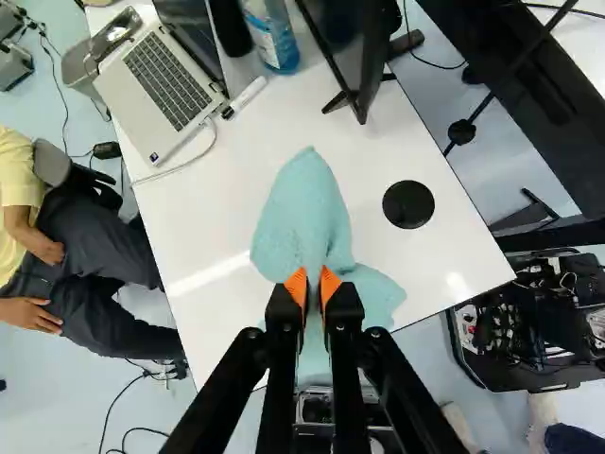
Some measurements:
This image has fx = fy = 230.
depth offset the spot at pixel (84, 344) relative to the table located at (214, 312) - 0.311 meters
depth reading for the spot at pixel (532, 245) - 0.647 meters
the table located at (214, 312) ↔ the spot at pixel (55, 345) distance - 1.810 meters
